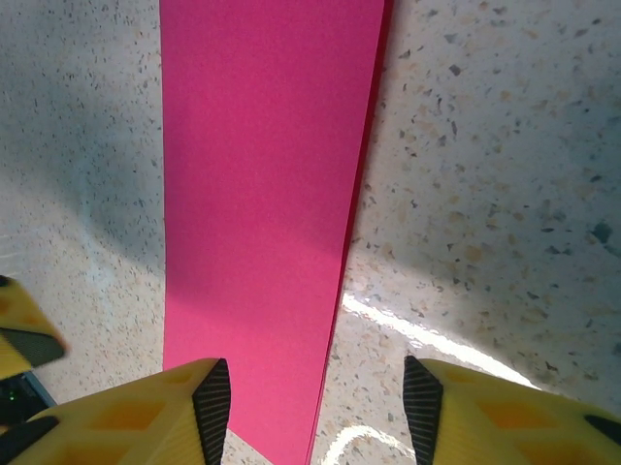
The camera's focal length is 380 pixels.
Input: Does point (31,114) or point (259,172) sit farther from the camera? Answer in JSON.
Output: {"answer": "point (31,114)"}
Input: What margin of depth does point (179,152) have over the paper at pixel (263,194)? Give it in centimetres. Answer in JSON.
Output: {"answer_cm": 2.7}
Input: what depth is point (457,406) at
Give it in centimetres. Answer in JSON.
Output: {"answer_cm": 6.6}
Input: More than 30 cm between the camera and point (258,134)? Answer in JSON.
Output: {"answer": false}
Input: What's the depth to point (407,397)? Give it in centimetres. Answer in JSON.
Output: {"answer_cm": 9.2}
